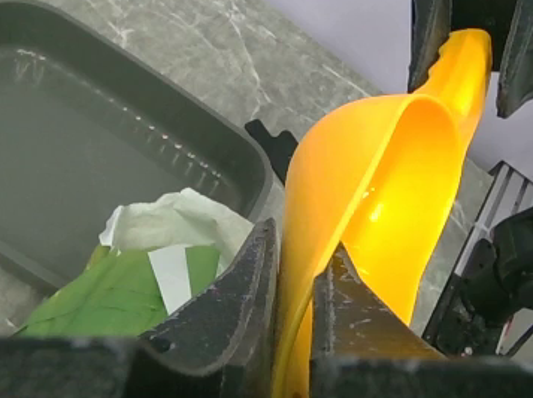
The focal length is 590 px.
1. What lateral offset do the fingertips have to make up to be aligned with the scoop?
right 10 mm
2. please estimate depth for the scoop
133 mm
